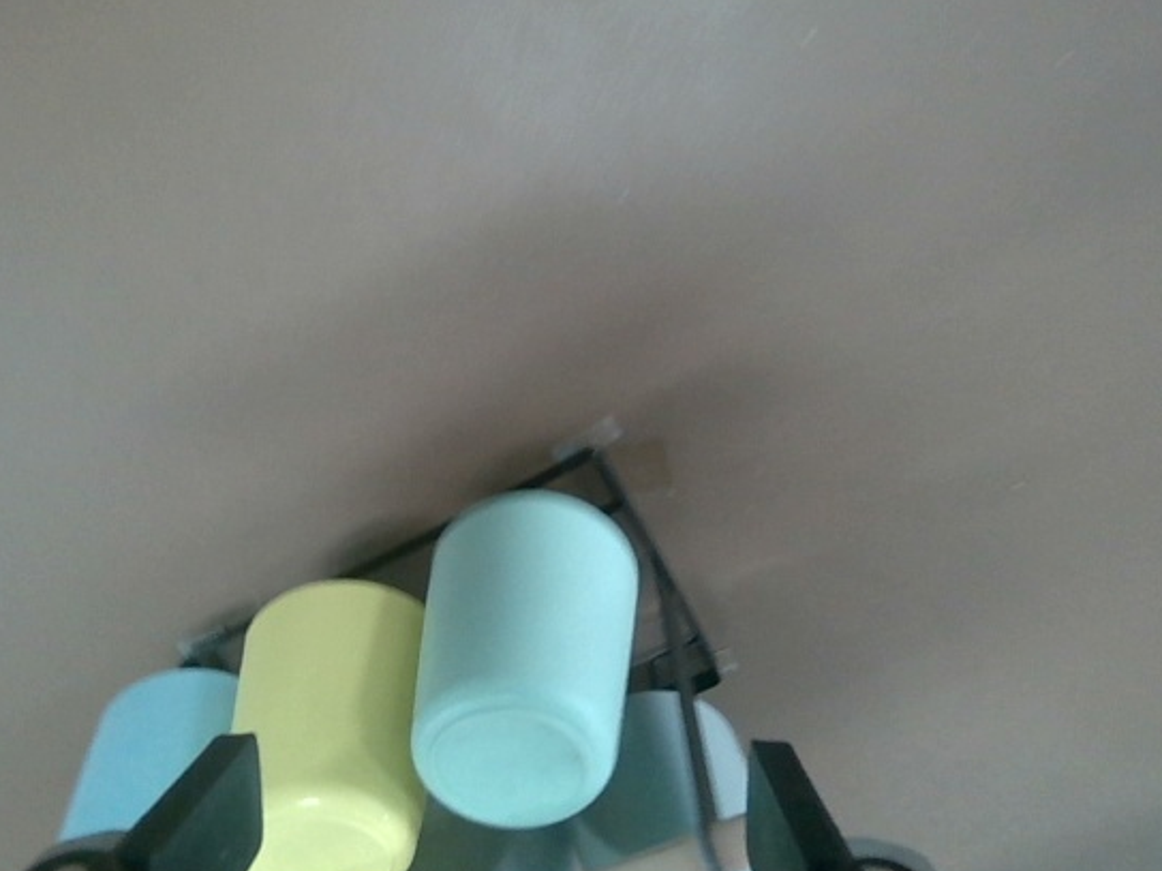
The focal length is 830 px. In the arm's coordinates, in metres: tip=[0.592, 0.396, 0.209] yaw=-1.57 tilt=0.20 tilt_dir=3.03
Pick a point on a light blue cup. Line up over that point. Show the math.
Light blue cup: pixel (529, 619)
Going straight down, the gripper lands at: (534, 551)
Offset right in the image ≈ -0.001 m
Offset up in the image ≈ -0.012 m
Image right, in the arm's axes = (cos(yaw), sin(yaw)) = (cos(-1.57), sin(-1.57)) = (0.001, -1.000)
Image up, in the arm's axes = (-sin(yaw), cos(yaw)) = (1.000, 0.001)
Move = offset right · image right + offset up · image up = -0.001 · (0.001, -1.000) + (-0.012) · (1.000, 0.001) = (-0.012, 0.001) m
Goal = tip + move = (0.592, 0.396) + (-0.012, 0.001) = (0.580, 0.397) m
Distance to move = √((-0.012)² + 0.001²) = 0.012 m
Lined up to begin with (within 0.02 m)? 0.012 < 0.02, so yes
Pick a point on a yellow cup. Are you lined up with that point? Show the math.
Yellow cup: pixel (330, 658)
Going straight down, the gripper lands at: (534, 551)
Offset right in the image ≈ -0.066 m
Offset up in the image ≈ -0.035 m
Image right, in the arm's axes = (cos(yaw), sin(yaw)) = (cos(-1.57), sin(-1.57)) = (0.001, -1.000)
Image up, in the arm's axes = (-sin(yaw), cos(yaw)) = (1.000, 0.001)
Move = offset right · image right + offset up · image up = -0.066 · (0.001, -1.000) + (-0.035) · (1.000, 0.001) = (-0.035, 0.066) m
Goal = tip + move = (0.592, 0.396) + (-0.035, 0.066) = (0.557, 0.462) m
Distance to move = √((-0.035)² + 0.066²) = 0.075 m
Lined up (within 0.02 m)? 0.075 ≥ 0.02, so no
